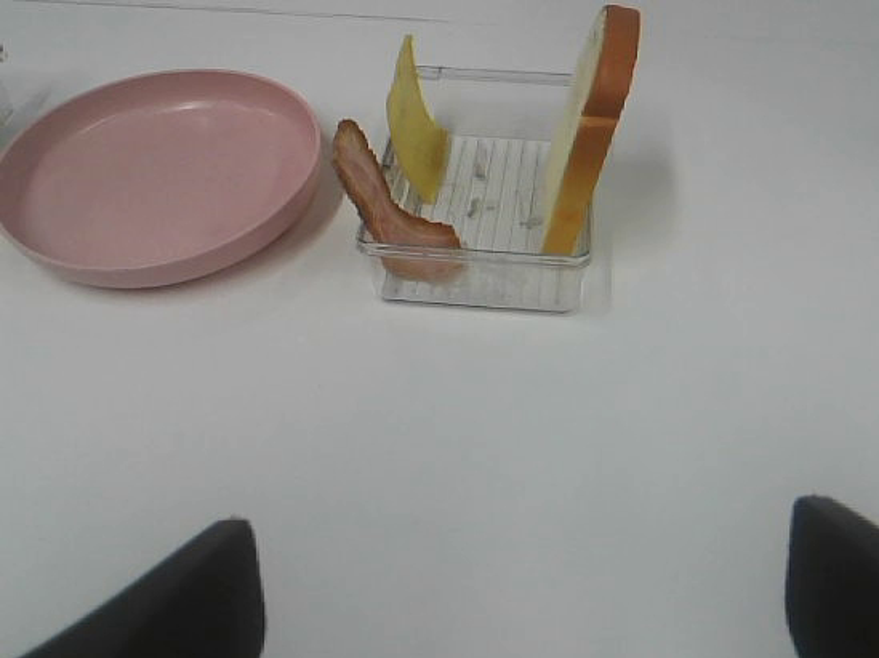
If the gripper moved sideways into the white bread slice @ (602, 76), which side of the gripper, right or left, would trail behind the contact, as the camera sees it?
Left.
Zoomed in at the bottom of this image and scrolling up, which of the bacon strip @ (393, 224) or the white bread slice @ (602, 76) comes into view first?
The bacon strip.
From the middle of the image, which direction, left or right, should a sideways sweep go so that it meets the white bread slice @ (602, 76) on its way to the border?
Right.
